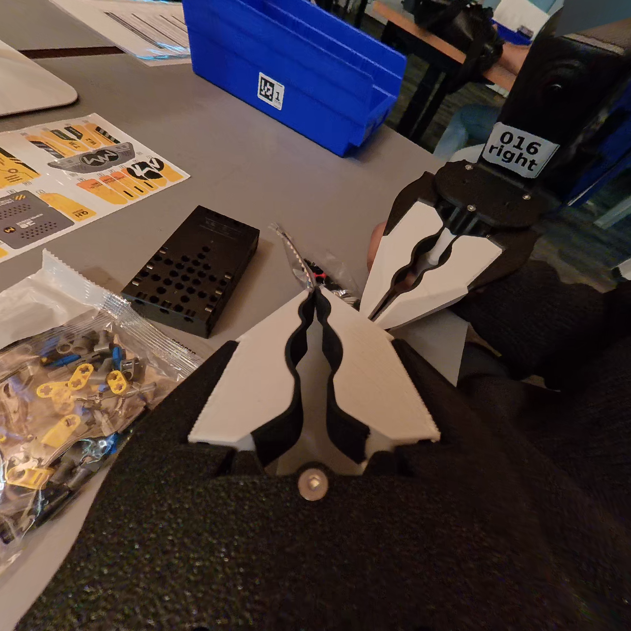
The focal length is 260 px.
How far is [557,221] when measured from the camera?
264.1 centimetres

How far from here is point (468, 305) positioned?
0.300m

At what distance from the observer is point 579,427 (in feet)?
0.689

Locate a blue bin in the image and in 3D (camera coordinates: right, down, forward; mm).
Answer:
(290, 68), at (-33, -323, 346)

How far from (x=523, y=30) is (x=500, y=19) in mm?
263

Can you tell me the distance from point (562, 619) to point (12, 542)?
7.57 inches

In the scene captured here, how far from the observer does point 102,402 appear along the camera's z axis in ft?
0.477

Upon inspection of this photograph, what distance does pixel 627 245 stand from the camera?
2.843 metres

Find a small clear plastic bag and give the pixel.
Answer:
(324, 273)

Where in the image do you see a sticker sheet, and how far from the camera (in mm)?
(85, 171), 242 mm

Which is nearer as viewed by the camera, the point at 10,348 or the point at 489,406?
the point at 10,348

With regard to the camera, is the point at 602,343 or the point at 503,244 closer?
the point at 503,244

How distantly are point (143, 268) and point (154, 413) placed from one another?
0.148m

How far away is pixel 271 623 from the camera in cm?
3.7

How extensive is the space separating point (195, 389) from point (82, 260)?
19.5 centimetres

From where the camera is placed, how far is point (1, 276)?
0.175 metres

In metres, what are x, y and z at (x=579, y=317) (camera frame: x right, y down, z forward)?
(0.284, 0.002, 0.285)

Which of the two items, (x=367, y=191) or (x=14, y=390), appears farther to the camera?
(x=367, y=191)

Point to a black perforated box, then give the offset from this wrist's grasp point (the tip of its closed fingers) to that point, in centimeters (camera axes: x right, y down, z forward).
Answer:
(194, 273), offset (-8.8, -1.6, 4.0)

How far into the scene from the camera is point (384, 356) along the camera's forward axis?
0.290 feet

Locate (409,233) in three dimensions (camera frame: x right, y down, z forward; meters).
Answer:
(0.060, -0.052, 0.169)
